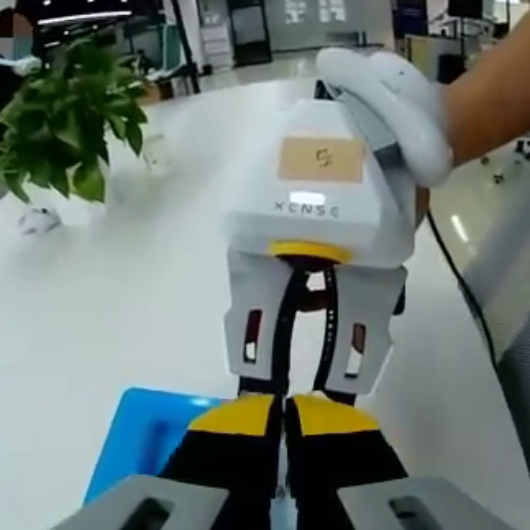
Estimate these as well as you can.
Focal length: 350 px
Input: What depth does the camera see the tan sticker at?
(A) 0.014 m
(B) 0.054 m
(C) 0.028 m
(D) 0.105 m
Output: (D) 0.105 m
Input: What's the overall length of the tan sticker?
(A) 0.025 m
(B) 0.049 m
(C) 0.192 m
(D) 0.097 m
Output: (A) 0.025 m
